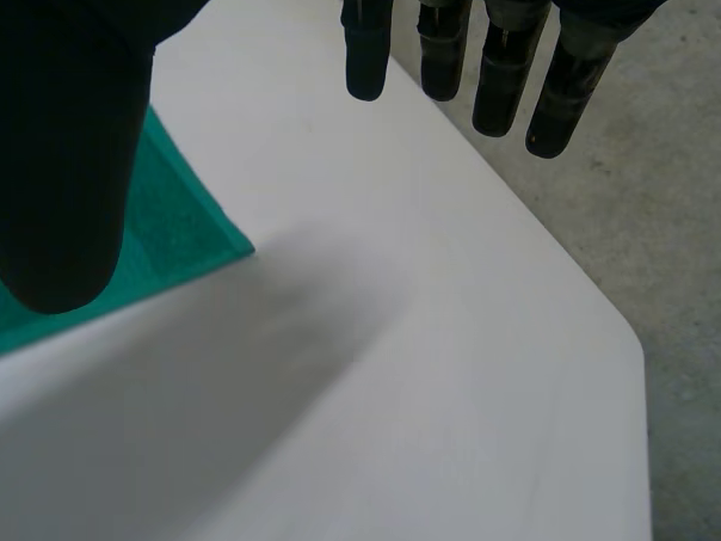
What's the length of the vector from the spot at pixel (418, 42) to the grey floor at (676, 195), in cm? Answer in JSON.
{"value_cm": 40.6}
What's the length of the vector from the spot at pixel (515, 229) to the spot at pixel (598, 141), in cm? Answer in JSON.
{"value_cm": 16.7}
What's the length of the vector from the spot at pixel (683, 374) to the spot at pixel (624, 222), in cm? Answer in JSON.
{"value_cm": 24.2}
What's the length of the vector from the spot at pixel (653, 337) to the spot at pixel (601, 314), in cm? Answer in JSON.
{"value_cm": 11.9}
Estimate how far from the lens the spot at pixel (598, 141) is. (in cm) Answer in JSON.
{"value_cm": 62.4}
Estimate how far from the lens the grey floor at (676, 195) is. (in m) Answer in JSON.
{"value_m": 0.605}
